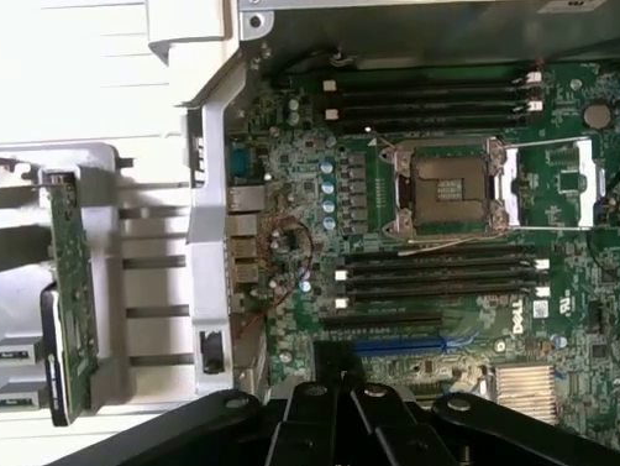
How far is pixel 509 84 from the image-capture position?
357mm

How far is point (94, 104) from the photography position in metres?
0.373

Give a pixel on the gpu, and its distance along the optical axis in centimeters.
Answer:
(69, 292), 31.2 centimeters

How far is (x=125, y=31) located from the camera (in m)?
0.369

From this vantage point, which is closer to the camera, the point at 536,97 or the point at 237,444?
the point at 237,444

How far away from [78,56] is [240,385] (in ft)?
0.935

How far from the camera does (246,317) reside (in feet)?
1.137

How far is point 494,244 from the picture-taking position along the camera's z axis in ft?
1.203

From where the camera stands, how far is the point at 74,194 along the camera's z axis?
0.325 meters

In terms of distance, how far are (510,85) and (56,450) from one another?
0.452 m

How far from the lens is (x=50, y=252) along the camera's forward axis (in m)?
0.299

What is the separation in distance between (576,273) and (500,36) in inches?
7.48

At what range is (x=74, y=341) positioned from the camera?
0.316 m

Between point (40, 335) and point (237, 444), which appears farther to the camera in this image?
point (40, 335)

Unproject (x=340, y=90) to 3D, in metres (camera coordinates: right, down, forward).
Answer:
(0.022, -0.102, 0.348)

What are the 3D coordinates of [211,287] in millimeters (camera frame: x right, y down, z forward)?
(-43, 24, 213)

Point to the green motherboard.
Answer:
(447, 192)

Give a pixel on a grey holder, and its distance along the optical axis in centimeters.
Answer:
[150, 278], 38.3 centimeters

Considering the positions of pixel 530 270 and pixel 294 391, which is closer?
pixel 294 391

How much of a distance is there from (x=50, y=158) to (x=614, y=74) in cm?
43.3
